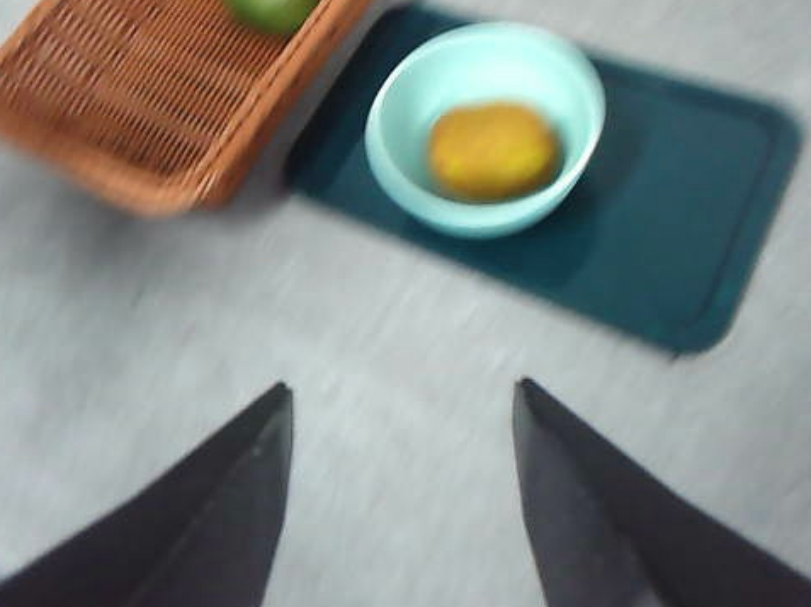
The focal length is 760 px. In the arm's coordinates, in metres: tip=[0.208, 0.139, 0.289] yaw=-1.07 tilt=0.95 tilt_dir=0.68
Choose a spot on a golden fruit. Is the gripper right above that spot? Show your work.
Golden fruit: at (492, 150)
Going straight down, the gripper lands at: (542, 596)
Gap right in the picture: about -0.002 m
Gap up in the picture: about 0.203 m
Picture right, in the arm's axes = (cos(yaw), sin(yaw)) = (cos(-1.07), sin(-1.07)) = (0.480, -0.877)
Picture up, in the arm's axes = (-sin(yaw), cos(yaw)) = (0.877, 0.480)
Move = gap right * picture right + gap up * picture up = -0.002 * (0.480, -0.877) + 0.203 * (0.877, 0.480) = (0.177, 0.099) m
New position = tip + move = (0.208, 0.139) + (0.177, 0.099) = (0.385, 0.238) m
Length of the move = sqrt(0.177^2 + 0.099^2) = 0.203 m
Lined up (within 0.02 m)? 0.203 >= 0.02, so no
